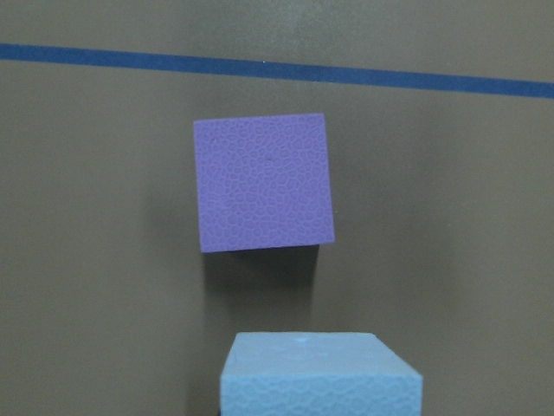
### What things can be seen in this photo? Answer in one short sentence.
A purple block, a light blue block and a blue stripe across a plain surface are in view.

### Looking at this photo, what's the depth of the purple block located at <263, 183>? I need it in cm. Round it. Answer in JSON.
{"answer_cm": 18}

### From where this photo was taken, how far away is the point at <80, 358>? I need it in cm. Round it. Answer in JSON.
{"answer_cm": 23}

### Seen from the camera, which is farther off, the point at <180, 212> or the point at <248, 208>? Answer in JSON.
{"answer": "point at <180, 212>"}

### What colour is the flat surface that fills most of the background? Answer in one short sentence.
The surface is a dull greyish brown.

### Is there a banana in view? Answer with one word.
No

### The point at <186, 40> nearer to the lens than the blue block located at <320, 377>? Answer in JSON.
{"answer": false}

